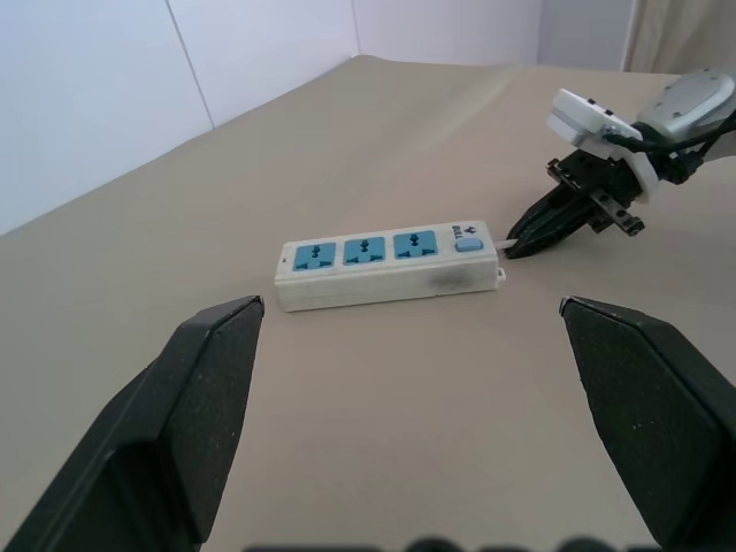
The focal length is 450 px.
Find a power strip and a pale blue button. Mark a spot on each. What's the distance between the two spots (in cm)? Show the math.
Power strip: at (435, 259), depth ≈ 34.7 cm
Pale blue button: at (466, 244), depth ≈ 35.1 cm
Difference in the image plane ≈ 2.8 cm
Depth difference = 35.1 − 34.7 = 0.4 cm
Distance = √(difference in the image plane² + depth difference²) = √(2.8² + 0.4²) = 2.8 cm
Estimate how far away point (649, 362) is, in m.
0.071
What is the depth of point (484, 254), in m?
0.344
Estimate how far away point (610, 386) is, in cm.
8.4
